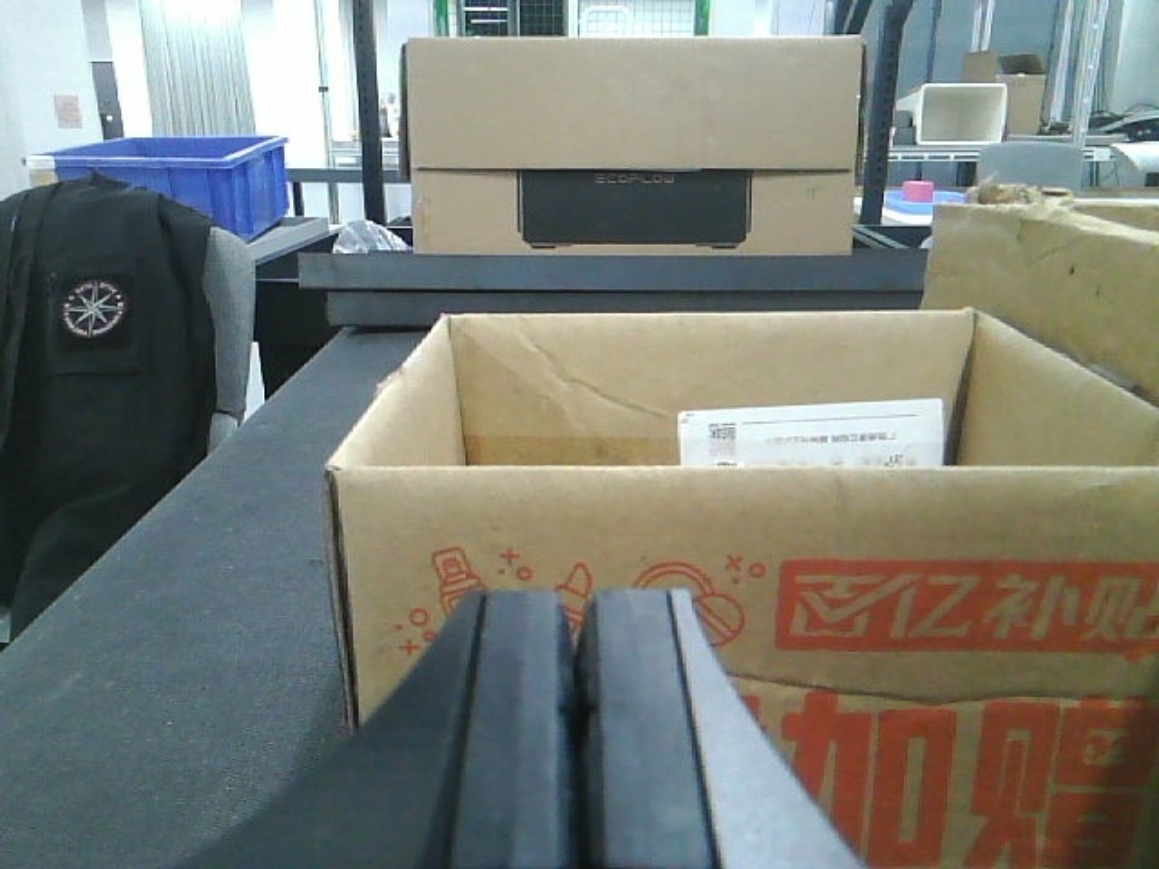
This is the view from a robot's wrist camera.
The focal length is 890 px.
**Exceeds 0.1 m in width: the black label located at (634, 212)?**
no

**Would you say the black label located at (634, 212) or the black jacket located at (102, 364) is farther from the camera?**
the black jacket

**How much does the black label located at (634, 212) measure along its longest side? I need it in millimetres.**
250 mm

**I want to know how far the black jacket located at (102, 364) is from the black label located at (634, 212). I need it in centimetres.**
68.4 cm

